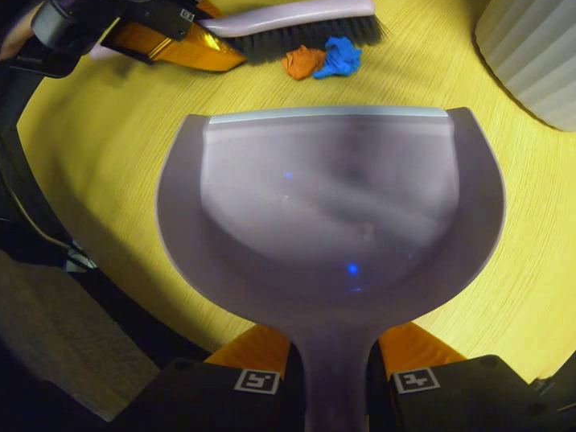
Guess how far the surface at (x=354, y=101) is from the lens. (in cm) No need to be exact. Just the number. 19
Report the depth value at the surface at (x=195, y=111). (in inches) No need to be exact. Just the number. 9
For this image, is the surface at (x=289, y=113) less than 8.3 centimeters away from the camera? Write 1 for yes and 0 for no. 0
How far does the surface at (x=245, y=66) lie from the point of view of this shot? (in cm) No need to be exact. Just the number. 21
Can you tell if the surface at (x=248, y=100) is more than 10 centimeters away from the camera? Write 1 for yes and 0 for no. 1
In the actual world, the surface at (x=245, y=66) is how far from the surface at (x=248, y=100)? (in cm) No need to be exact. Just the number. 5
